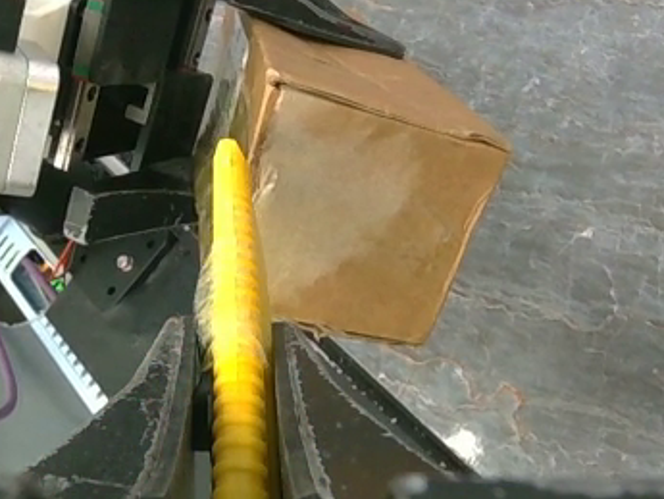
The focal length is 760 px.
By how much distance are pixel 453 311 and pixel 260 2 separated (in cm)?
20.6

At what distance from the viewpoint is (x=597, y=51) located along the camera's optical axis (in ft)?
1.38

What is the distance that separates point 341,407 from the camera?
0.10 m

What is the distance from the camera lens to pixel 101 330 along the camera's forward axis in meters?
0.48

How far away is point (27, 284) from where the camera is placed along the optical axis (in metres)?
0.54

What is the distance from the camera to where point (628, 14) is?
420 millimetres

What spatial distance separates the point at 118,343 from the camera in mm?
474

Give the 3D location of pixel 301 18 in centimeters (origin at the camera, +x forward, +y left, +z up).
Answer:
(25.5, 1.1, 7.9)

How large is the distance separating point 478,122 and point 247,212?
0.10 m

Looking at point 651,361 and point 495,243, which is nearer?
point 651,361

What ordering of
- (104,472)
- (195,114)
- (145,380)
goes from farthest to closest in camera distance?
(195,114) → (145,380) → (104,472)

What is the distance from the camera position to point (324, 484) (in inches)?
2.98

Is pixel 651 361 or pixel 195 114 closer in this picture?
pixel 195 114

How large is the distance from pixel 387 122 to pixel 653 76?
0.26 meters

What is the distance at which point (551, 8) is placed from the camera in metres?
0.44

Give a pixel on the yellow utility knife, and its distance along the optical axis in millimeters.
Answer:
(233, 253), 135 millimeters

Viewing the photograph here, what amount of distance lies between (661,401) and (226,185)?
0.26 meters

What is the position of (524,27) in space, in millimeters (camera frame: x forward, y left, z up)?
(444, -110, 128)
